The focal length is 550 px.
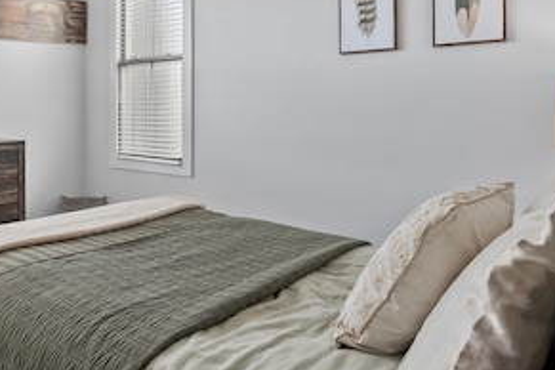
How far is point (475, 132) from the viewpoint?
3.11 metres

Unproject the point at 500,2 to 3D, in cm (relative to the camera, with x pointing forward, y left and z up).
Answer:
(294, -110, 94)

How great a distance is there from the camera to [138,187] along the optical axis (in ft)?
14.9

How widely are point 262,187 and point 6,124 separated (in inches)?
84.8

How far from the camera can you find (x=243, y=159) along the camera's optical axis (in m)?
3.95

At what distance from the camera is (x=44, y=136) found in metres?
4.47

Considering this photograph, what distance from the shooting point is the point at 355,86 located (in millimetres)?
3421

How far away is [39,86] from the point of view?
437cm

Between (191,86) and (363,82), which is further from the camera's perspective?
(191,86)

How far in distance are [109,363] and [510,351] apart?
0.80 meters

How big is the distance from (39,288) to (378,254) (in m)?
0.91

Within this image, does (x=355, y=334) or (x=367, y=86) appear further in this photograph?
(x=367, y=86)

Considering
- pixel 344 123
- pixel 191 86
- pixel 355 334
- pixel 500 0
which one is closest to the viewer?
pixel 355 334

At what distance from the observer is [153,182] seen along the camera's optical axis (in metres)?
4.44

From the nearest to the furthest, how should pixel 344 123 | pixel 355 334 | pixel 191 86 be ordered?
pixel 355 334 < pixel 344 123 < pixel 191 86

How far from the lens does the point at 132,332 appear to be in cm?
129

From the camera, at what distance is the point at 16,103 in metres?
4.18

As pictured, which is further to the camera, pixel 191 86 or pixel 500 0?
pixel 191 86

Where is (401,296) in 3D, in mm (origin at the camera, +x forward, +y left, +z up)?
(1230, -238, -218)

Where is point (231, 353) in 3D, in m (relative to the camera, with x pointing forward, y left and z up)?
(1.25, 0.11, -0.36)

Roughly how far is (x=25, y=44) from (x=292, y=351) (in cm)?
392

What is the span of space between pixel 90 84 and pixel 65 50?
389 mm

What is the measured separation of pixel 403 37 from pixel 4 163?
2.71 m
